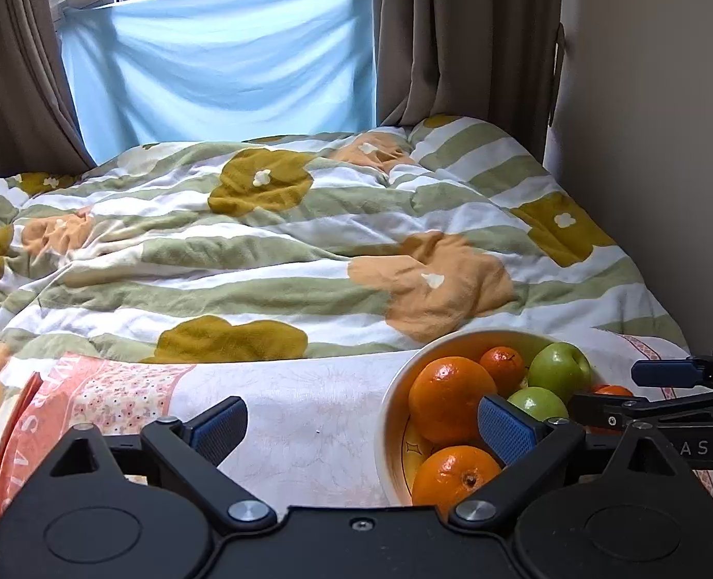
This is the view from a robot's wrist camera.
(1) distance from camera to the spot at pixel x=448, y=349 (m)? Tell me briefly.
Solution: In this image, the depth of the spot at pixel x=448, y=349 is roughly 0.294 metres.
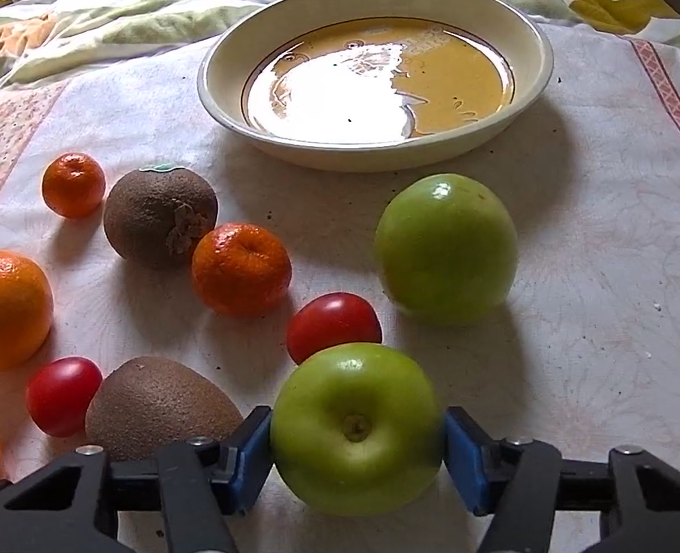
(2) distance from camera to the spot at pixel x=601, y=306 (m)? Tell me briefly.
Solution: In this image, the depth of the spot at pixel x=601, y=306 is roughly 0.191 metres.
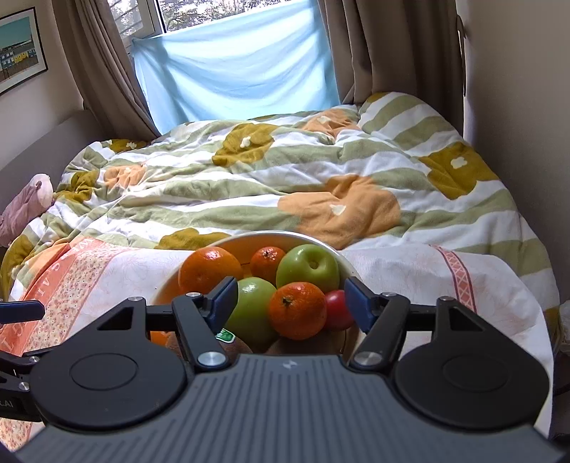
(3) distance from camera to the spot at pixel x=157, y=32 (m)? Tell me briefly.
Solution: In this image, the depth of the spot at pixel x=157, y=32 is roughly 1.153 metres.
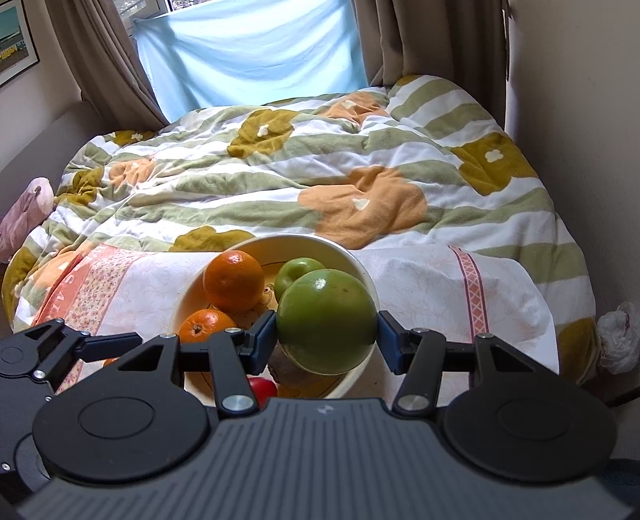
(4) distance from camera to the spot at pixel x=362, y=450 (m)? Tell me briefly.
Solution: In this image, the depth of the spot at pixel x=362, y=450 is roughly 0.044 metres.
